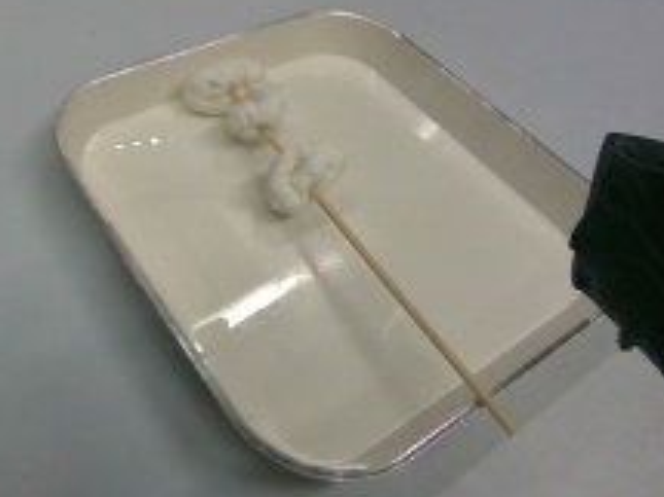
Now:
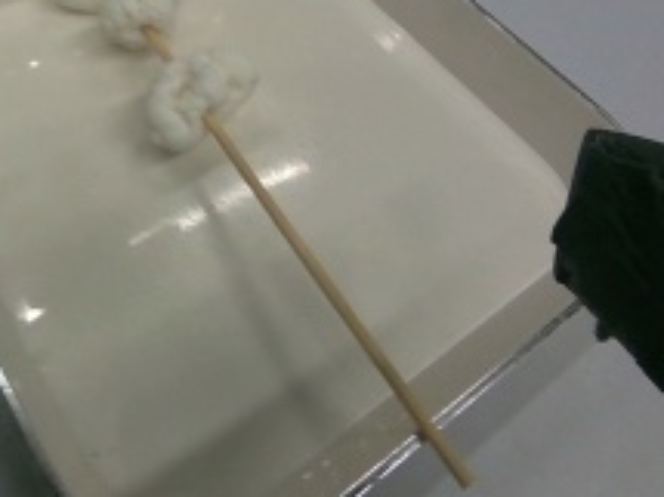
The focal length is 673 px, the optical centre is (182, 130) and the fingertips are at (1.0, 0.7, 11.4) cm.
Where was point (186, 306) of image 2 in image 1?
[304, 322]
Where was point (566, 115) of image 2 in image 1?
[574, 197]
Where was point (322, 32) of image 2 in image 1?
[386, 131]
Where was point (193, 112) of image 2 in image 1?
[302, 186]
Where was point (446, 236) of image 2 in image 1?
[489, 279]
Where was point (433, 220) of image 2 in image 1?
[479, 268]
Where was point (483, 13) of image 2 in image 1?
[506, 120]
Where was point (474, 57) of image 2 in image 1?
[500, 152]
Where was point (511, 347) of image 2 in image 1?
[539, 349]
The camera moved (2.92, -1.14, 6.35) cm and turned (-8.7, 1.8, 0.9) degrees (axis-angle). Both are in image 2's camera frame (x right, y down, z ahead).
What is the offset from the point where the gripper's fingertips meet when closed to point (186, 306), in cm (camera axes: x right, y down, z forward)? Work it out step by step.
In image 1: (304, 322)
Lens distortion: small
Corrected for the turn = (304, 322) rotated by (8.7, -1.8, -0.9) degrees = (281, 213)
Parallax in x = 281 - 186 = 95 px
Pixels from centre = 281 - 182 = 99 px
Depth = (focal length * move right - pixels from centre * move ahead) / parallax = (673 * 2.92 - 99 * 6.35) / 95 = (1965.16 - 628.65) / 95 = 1336.51 / 95 = 14.1 cm
Right of the camera = (x - centre x) * depth / focal length = (186 - 182) * 14.1 / 673 = 0.1 cm
Down from the camera = (y - centre y) * depth / focal length = (306 - 130) * 14.1 / 673 = 3.7 cm
Offset = (right, down, depth) - fingertips = (0.1, 3.7, 14.1) - (1.0, 0.7, 11.4) = (-0.9, 3.0, 2.7) cm
Would the fingertips close on that exact spot? no
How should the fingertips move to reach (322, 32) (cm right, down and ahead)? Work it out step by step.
In image 1: (386, 131)
Lens distortion: small
Corrected for the turn = (386, 131) rotated by (8.7, -1.8, -0.9) degrees = (365, 25)
Parallax in x = 365 - 322 = 43 px
Pixels from centre = 365 - 182 = 183 px
Depth = (focal length * move right - pixels from centre * move ahead) / parallax = (673 * 2.92 - 183 * 6.35) / 43 = (1965.16 - 1162.05) / 43 = 803.11 / 43 = 18.7 cm
Right of the camera = (x - centre x) * depth / focal length = (322 - 182) * 18.7 / 673 = 3.9 cm
Down from the camera = (y - centre y) * depth / focal length = (32 - 130) * 18.7 / 673 = -2.7 cm
Offset = (right, down, depth) - fingertips = (3.9, -2.7, 18.7) - (1.0, 0.7, 11.4) = (2.9, -3.4, 7.3) cm
Would the fingertips close on that exact spot? no
